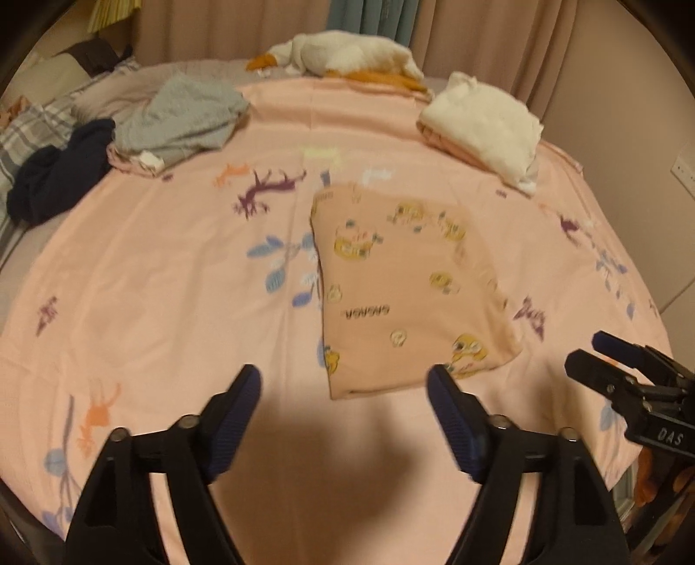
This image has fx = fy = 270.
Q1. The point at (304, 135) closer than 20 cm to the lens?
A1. no

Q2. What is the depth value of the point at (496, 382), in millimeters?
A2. The camera is 206 mm from the point at (496, 382).

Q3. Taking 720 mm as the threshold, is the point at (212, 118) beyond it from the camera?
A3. no

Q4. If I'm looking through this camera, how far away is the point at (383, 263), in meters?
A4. The depth is 0.238 m.

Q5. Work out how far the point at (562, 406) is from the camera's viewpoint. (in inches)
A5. The point at (562, 406) sits about 7.6 in away.

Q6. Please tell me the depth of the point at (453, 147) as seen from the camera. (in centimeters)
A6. Estimated at 47.5 cm.

